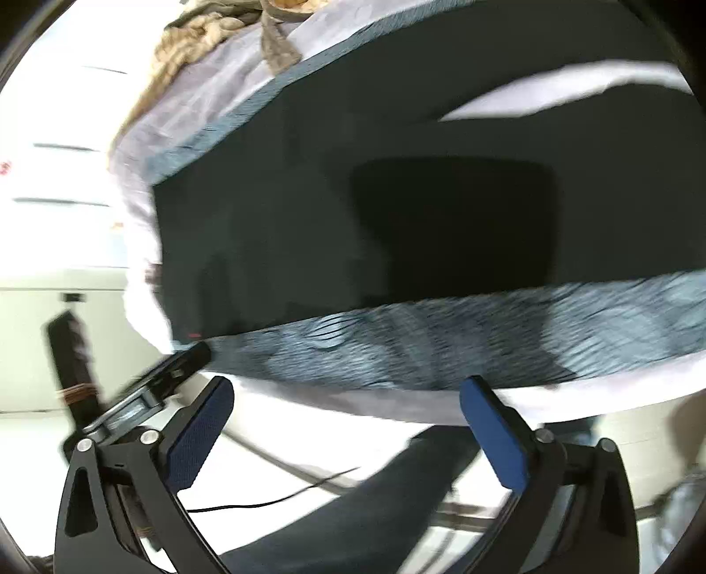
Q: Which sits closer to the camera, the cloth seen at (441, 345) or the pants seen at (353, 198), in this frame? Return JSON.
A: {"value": "cloth"}
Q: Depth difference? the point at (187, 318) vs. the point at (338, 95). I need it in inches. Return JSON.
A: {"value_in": 4.8}
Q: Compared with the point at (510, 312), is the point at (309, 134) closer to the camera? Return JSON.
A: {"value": false}
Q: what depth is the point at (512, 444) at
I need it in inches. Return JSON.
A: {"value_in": 2.6}
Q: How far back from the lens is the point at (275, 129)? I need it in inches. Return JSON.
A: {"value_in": 8.7}
